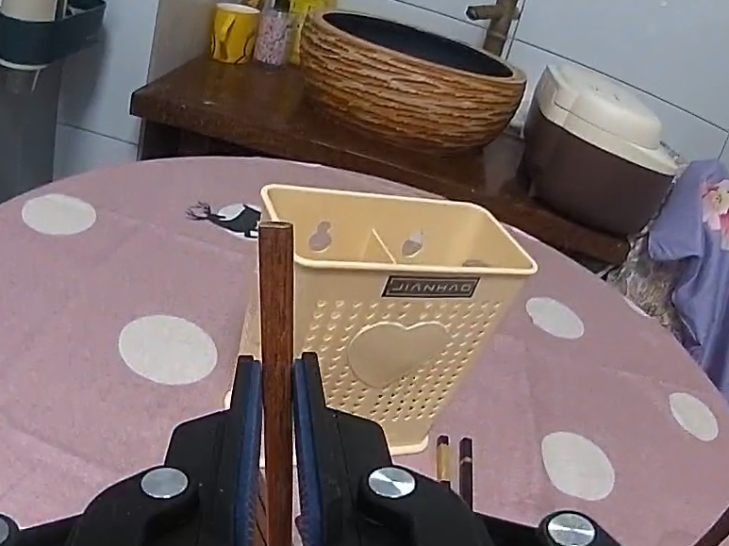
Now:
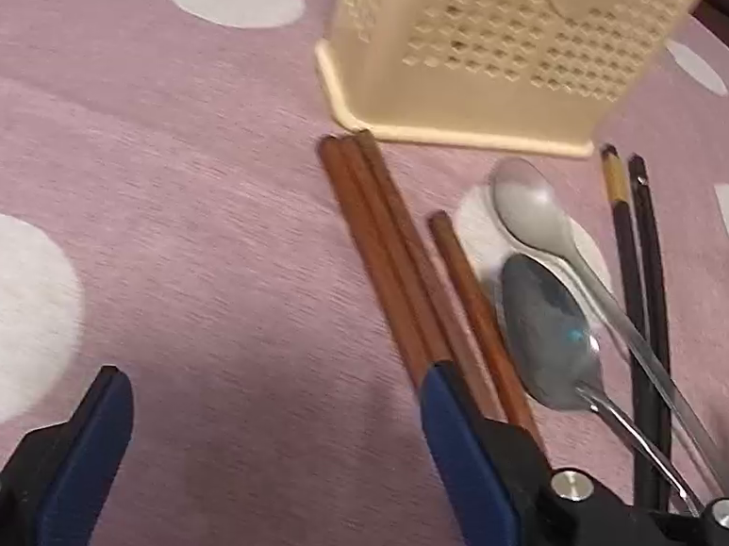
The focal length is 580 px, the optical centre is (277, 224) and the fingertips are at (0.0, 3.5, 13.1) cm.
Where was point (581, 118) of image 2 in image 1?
[411, 429]
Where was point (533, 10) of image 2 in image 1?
[355, 388]
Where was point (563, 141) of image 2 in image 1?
[400, 445]
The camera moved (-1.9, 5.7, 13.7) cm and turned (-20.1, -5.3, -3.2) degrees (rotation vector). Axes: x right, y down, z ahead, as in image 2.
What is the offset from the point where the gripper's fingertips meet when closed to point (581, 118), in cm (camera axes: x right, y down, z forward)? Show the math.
In image 1: (411, 429)
Lens distortion: too large to triangulate
Depth ≈ 22.8 cm
Right of the camera ≈ 13.4 cm
Down from the camera ≈ -4.7 cm
Offset = (right, down, depth) − fingertips = (13.4, -4.7, 22.8) − (0.0, 3.5, 13.1) = (13.4, -8.2, 9.7) cm
If I closed now, would that point be between the fingertips? no
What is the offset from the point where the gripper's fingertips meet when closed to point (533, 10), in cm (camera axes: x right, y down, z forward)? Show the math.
In image 1: (355, 388)
Lens distortion: too large to triangulate
Depth ≈ 17.8 cm
Right of the camera ≈ 8.9 cm
Down from the camera ≈ -7.4 cm
Offset = (right, down, depth) − fingertips = (8.9, -7.4, 17.8) − (0.0, 3.5, 13.1) = (8.9, -10.9, 4.7) cm
If I closed now, would that point be between the fingertips? no
